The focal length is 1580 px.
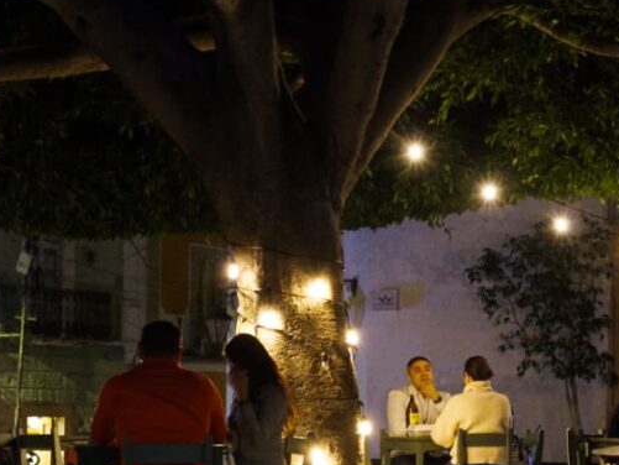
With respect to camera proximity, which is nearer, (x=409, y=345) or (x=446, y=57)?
(x=446, y=57)

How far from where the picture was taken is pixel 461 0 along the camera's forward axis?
11388 mm

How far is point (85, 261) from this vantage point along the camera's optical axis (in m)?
30.7

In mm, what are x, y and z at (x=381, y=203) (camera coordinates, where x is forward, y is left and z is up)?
(15418, -700, 283)

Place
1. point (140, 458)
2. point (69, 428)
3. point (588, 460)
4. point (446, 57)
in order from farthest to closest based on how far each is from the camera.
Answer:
1. point (69, 428)
2. point (446, 57)
3. point (588, 460)
4. point (140, 458)

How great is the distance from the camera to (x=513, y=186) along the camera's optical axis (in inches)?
578

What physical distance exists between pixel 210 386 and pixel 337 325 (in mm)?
2905

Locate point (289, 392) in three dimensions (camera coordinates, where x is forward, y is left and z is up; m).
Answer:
(9.53, 0.12, -0.97)

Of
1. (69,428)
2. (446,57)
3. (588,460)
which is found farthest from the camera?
(69,428)

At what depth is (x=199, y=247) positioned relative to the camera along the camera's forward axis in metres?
32.6

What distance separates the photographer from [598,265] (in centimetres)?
2345

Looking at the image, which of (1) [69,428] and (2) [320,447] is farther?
(1) [69,428]

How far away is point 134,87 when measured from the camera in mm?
11157

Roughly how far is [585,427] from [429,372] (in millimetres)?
9712

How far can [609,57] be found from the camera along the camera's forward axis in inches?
495

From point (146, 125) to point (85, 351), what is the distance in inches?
691

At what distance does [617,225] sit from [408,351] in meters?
4.78

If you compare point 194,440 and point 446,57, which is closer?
point 194,440

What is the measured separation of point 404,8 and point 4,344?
20.2 m

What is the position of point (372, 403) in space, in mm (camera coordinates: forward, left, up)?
(27172, -1088, -2957)

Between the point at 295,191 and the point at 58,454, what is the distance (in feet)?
7.95

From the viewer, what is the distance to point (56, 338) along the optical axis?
99.1ft

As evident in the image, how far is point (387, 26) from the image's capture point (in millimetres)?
10974
